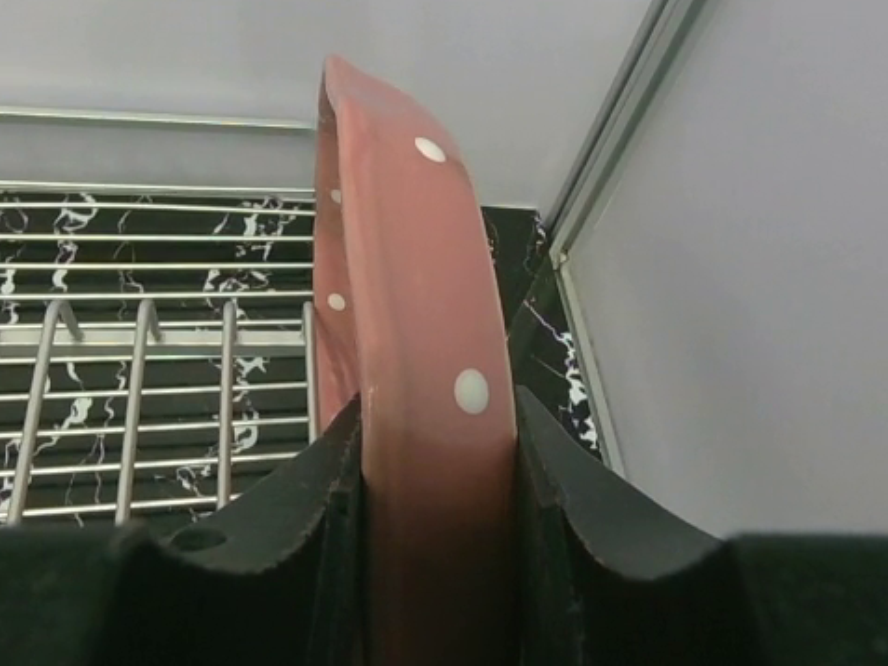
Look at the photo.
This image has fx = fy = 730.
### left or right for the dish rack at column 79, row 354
left

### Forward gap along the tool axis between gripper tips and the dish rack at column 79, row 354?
0.211 m

